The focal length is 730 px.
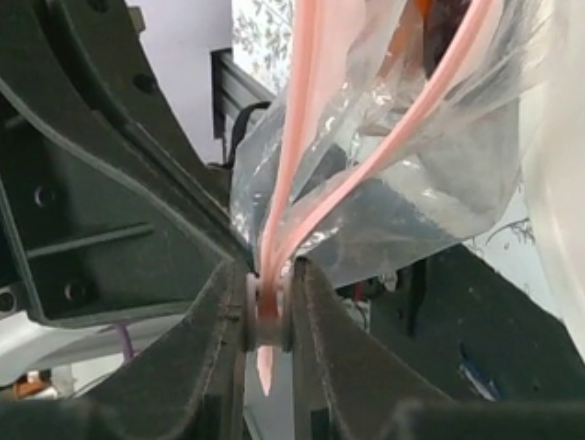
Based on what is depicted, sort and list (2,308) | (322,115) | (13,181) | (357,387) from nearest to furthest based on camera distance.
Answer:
(357,387) → (322,115) → (13,181) → (2,308)

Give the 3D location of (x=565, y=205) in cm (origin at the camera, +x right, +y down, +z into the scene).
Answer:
(6.3, -0.3, 16.7)

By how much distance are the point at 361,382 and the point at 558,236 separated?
0.319ft

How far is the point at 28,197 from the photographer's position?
0.634ft

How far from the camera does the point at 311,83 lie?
0.144 meters

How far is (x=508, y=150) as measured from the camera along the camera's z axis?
0.167 metres

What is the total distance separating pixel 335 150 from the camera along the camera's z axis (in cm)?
14.9

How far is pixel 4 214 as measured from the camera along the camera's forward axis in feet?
0.657

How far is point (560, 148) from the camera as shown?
0.547 feet

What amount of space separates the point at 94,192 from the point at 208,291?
77 mm

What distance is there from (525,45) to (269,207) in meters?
0.067

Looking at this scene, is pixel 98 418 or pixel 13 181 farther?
pixel 13 181

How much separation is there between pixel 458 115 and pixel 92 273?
10.6cm

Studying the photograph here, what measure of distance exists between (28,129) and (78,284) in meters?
0.044

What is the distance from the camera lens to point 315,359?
0.094 meters

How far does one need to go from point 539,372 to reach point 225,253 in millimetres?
214

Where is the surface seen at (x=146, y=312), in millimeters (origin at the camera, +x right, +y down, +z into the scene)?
(-38, 24, 190)

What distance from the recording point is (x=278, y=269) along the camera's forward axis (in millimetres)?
144

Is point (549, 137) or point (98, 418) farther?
point (549, 137)

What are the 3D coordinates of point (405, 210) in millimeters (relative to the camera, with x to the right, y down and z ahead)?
(25, -2, 163)

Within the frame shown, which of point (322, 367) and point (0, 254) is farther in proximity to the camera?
point (0, 254)

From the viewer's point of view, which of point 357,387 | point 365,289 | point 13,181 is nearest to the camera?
point 357,387

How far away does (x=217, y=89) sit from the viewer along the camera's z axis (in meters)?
0.754
